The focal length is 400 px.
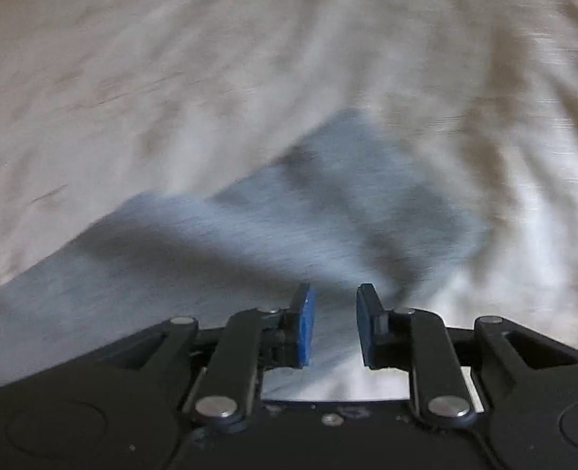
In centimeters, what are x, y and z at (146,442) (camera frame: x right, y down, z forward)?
(-2.2, 3.1, 5.1)

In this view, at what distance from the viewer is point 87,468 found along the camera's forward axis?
4.4 centimetres

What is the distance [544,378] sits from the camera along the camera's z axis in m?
0.058

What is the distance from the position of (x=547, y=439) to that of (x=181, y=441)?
0.055m

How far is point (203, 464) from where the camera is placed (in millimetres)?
49

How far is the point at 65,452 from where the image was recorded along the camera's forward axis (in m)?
0.046

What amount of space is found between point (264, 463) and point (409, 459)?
0.020m

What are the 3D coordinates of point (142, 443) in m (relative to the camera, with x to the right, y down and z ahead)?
(-0.023, 0.031, 0.051)

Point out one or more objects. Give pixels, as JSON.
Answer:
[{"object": "pants", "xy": [196, 241]}, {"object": "bed", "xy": [270, 34]}]

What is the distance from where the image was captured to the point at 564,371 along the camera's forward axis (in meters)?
0.058

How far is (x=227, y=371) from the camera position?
7.2cm

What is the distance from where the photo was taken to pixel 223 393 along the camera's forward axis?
0.064m

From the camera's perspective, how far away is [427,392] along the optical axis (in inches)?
2.38
